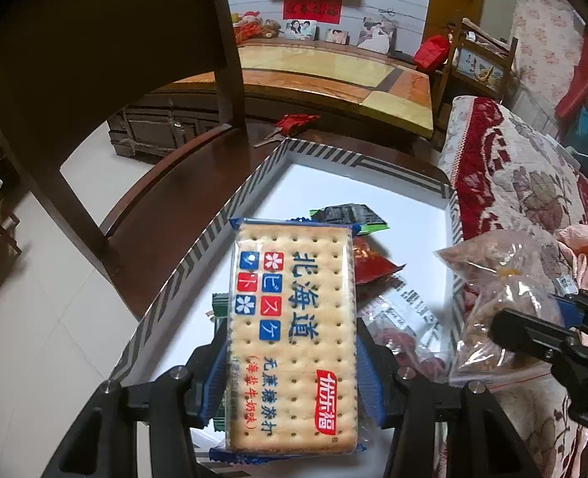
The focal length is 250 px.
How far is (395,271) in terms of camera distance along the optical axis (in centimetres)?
18.5

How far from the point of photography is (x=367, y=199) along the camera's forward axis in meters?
0.28

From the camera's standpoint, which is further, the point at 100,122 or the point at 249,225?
the point at 100,122

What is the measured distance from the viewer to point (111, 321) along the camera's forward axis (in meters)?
0.60

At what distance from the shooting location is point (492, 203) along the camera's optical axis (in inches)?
12.74

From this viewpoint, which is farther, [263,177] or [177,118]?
[177,118]

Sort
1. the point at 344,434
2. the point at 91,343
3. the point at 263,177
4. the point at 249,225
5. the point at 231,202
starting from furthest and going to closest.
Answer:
the point at 91,343 > the point at 263,177 > the point at 231,202 > the point at 249,225 > the point at 344,434

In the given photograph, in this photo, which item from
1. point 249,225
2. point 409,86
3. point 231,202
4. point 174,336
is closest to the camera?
point 249,225

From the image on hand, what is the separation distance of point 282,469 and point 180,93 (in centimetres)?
92.5

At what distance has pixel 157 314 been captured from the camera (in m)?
0.16

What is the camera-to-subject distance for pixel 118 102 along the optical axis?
20.4cm

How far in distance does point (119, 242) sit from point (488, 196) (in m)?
0.55

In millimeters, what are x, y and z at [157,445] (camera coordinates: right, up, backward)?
(-34, -50, -39)

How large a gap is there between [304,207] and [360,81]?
21.76 inches

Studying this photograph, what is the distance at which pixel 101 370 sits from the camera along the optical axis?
0.50m

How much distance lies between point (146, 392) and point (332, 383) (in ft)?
0.23

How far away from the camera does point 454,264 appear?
0.14m

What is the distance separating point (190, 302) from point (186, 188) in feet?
0.55

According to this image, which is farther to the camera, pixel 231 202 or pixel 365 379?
pixel 231 202

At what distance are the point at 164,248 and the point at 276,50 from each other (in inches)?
44.64

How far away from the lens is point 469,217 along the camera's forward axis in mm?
309

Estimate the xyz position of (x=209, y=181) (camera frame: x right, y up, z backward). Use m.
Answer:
(-0.110, 0.076, -0.309)

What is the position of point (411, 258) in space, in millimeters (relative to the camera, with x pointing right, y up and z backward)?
(118, -18, -231)
